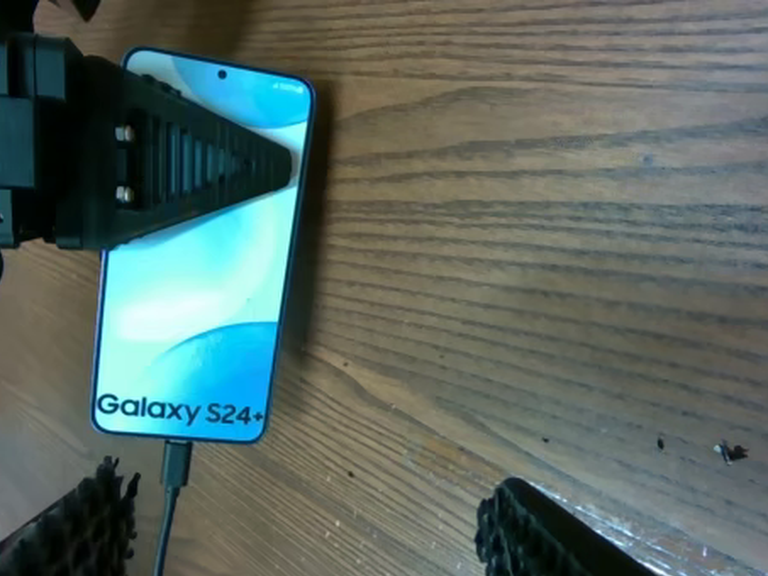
Is the phone beyond where the jaws end up after a 7 cm advance along their pointing direction?
Yes.
Left or right: which way must the jaws travel to line up with the phone?
left
